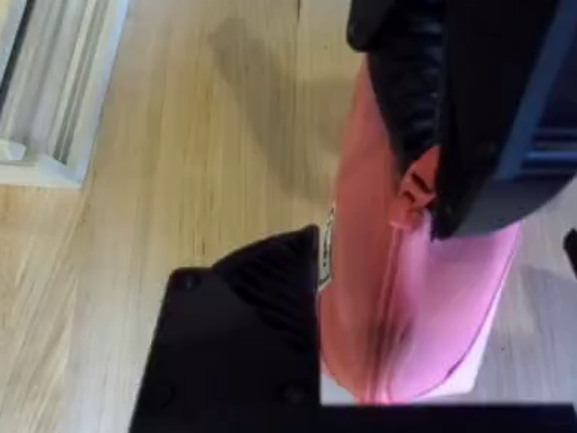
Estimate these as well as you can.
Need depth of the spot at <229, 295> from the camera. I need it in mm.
That's 141 millimetres.
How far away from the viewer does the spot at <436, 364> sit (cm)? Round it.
Roughly 19 centimetres.
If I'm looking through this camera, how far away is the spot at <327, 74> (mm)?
The camera is 345 millimetres from the spot at <327, 74>.
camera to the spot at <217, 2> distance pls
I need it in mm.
It's 384 millimetres away.
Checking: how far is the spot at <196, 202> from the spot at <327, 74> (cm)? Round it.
Looks like 12 centimetres.
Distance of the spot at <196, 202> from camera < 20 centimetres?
no
